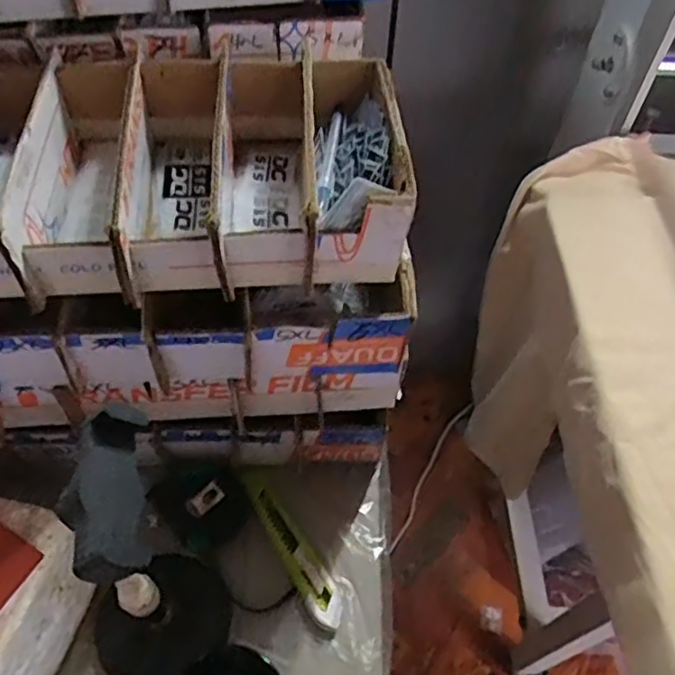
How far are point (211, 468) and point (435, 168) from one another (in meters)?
0.789

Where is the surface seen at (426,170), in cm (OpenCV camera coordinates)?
(16.8, -31.7, 120.8)

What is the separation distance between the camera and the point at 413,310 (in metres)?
0.441

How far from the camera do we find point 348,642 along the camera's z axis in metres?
0.529

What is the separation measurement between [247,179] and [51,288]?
0.164m

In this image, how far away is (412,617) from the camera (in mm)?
1306

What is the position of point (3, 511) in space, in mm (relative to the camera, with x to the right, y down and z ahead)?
(-249, 130, 476)

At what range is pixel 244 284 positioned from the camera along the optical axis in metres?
0.432

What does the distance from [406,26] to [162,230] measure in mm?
716

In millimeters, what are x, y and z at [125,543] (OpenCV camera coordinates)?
(-93, 91, 280)

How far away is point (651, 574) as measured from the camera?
0.447 metres

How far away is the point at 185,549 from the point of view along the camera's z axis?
585mm

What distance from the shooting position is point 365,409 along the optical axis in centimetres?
57.1

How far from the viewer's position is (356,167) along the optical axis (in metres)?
0.424

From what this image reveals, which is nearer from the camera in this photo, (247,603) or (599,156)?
(247,603)

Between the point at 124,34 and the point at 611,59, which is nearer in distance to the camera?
the point at 124,34

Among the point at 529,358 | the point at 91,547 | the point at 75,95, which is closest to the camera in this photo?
the point at 91,547

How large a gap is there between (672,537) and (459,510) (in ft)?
3.191

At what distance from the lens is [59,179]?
0.465m

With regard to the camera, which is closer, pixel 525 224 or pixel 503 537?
pixel 525 224

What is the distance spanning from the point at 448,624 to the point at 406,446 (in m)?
0.437

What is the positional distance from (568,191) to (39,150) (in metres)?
0.511

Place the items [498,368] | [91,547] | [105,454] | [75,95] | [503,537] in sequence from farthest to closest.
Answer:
[503,537]
[498,368]
[75,95]
[105,454]
[91,547]
